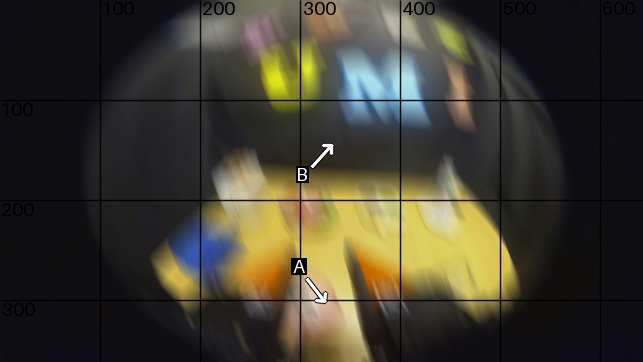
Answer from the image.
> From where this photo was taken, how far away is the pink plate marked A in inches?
~9.4 inches
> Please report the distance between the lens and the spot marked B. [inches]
~27.4 inches
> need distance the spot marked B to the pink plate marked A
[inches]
~25.4 inches
